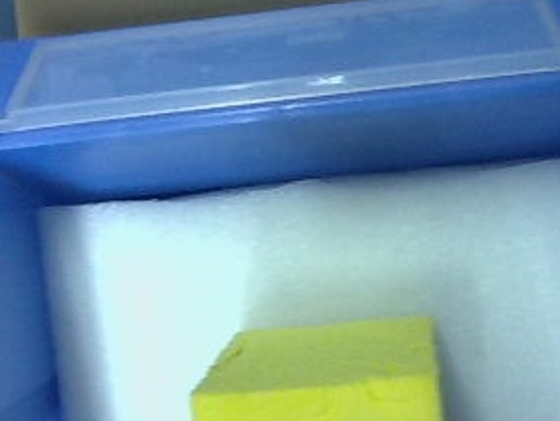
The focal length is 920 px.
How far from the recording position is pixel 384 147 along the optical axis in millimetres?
261

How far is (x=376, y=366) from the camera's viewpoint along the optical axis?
22.8 centimetres

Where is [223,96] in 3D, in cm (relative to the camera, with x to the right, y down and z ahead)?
(-1.5, -3.0, 24.1)

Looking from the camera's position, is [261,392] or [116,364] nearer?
[261,392]

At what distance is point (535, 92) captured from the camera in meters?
0.231

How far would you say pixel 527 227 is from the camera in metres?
0.268

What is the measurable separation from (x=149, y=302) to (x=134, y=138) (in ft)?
0.202

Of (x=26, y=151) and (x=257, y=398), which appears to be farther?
(x=26, y=151)

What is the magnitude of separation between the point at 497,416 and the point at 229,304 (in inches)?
3.44

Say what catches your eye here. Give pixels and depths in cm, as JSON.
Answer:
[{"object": "white foam liner", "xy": [308, 259], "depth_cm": 28.1}]

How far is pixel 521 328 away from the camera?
0.894ft

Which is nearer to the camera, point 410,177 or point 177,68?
point 177,68

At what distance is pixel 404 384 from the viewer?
0.216 metres

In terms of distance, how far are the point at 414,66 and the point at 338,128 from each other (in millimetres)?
27

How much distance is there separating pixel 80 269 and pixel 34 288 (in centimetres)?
1.4

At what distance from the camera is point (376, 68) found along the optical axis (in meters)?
0.235

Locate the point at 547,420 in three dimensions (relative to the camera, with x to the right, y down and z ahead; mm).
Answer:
(80, 62, 274)

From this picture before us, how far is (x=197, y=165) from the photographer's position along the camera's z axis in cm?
26.9
